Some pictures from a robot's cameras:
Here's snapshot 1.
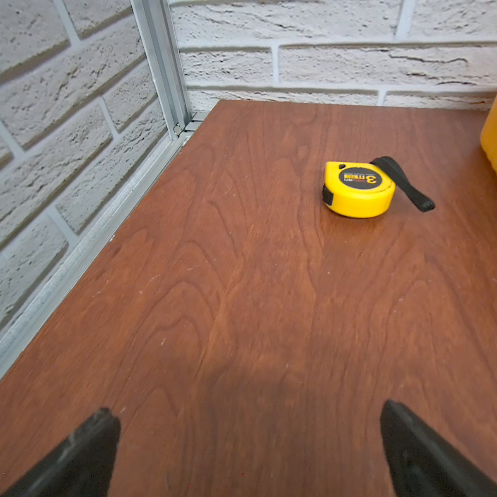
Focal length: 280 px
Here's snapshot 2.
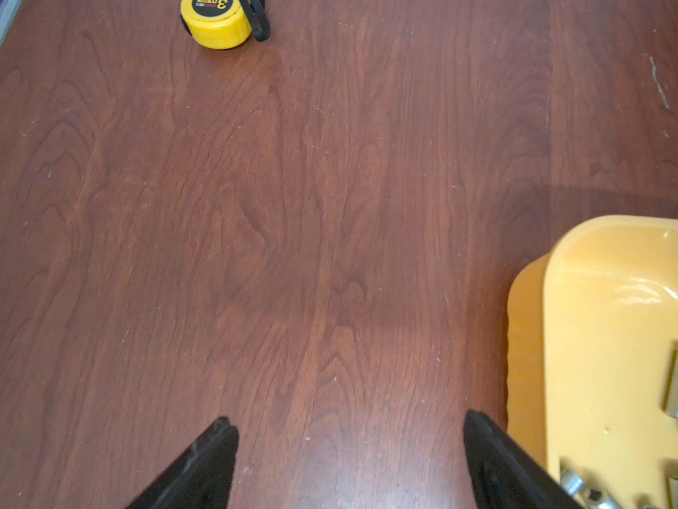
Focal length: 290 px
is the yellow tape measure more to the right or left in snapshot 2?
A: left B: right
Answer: A
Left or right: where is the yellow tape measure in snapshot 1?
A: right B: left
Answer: A
